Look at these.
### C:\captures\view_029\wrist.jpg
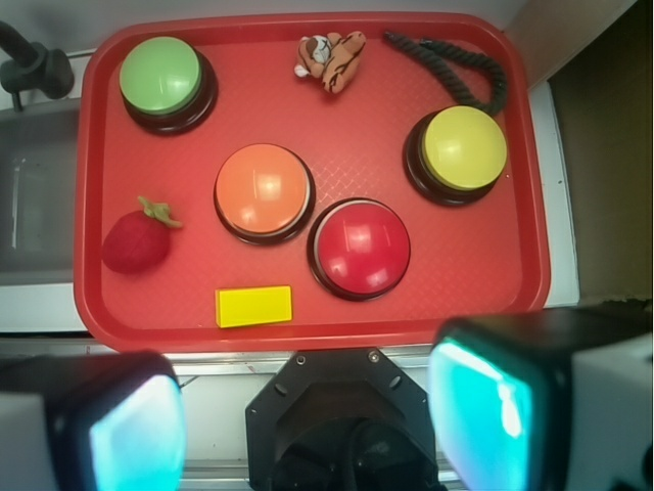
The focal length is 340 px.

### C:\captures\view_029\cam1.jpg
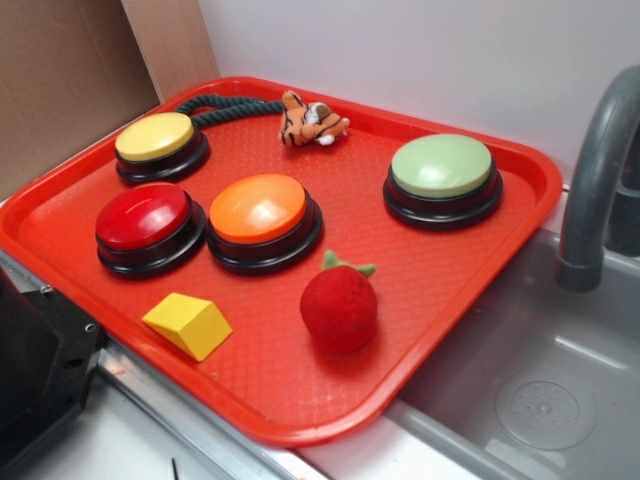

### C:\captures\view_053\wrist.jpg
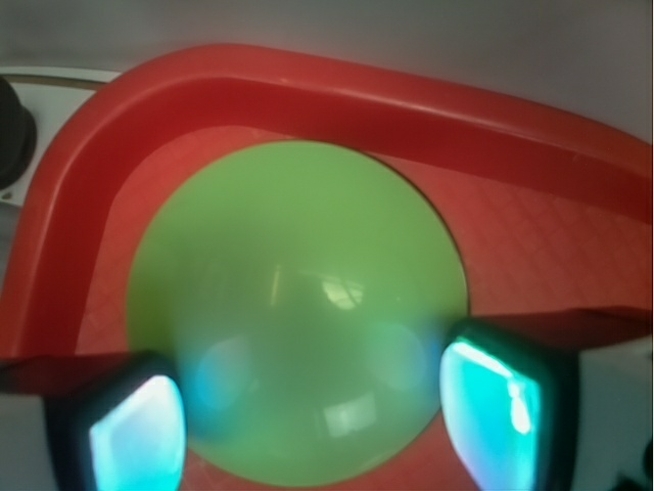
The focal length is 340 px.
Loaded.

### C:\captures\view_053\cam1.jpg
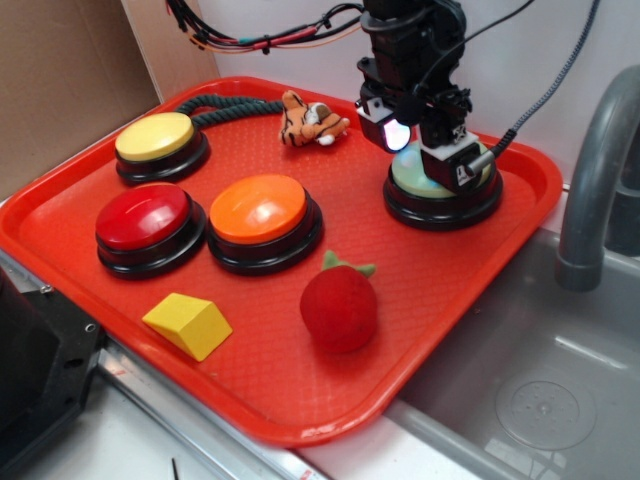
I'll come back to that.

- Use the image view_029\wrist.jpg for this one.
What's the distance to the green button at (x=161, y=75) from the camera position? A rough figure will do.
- 11 inches.
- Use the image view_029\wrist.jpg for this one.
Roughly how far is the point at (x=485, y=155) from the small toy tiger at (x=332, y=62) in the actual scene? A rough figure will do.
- 6 inches.
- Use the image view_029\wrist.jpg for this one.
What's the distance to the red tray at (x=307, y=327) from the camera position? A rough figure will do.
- 11 inches.
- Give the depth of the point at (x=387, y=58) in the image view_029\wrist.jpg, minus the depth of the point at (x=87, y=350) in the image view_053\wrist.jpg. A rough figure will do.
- 8 inches.
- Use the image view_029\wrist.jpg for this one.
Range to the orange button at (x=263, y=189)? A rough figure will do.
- 10 inches.
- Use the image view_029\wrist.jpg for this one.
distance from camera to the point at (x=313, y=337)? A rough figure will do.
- 11 inches.
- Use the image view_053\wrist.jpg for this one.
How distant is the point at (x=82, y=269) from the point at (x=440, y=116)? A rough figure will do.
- 4 inches.
